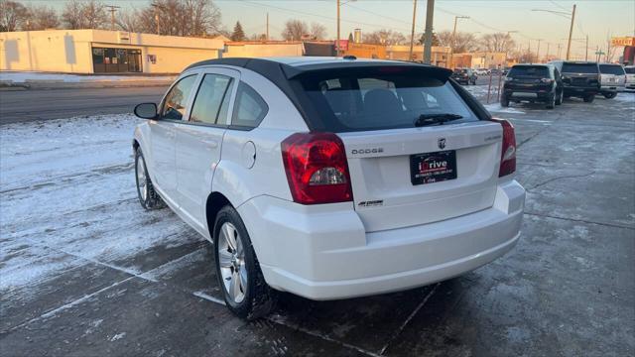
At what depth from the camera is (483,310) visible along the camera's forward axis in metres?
3.39

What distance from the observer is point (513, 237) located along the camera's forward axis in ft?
10.7

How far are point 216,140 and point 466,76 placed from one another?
4382 cm

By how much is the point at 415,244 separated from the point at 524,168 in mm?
6262

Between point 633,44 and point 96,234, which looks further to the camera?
point 633,44

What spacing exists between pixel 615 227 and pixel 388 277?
12.4 ft

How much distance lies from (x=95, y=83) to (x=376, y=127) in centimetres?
3518

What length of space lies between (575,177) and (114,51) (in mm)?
56076

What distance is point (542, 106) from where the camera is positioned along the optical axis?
66.3 ft

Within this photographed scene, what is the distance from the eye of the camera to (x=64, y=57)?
176ft

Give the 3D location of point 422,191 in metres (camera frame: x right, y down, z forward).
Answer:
(0.60, 0.08, 2.78)

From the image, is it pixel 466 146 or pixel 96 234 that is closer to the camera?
pixel 466 146

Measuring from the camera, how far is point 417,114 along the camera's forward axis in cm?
305

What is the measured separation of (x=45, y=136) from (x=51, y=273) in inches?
298

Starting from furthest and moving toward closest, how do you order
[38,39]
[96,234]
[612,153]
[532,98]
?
[38,39]
[532,98]
[612,153]
[96,234]

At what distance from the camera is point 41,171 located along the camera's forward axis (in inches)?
291

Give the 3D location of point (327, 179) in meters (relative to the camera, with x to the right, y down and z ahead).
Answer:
(0.06, 0.01, 2.56)

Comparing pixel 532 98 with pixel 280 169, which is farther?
pixel 532 98

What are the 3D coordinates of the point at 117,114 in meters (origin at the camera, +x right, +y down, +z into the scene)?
(-6.16, -1.97, 14.84)

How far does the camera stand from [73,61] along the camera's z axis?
174ft

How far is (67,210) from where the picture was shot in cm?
555

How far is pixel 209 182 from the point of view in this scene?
3.37 meters

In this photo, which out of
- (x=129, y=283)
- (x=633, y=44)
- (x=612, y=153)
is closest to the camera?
(x=129, y=283)
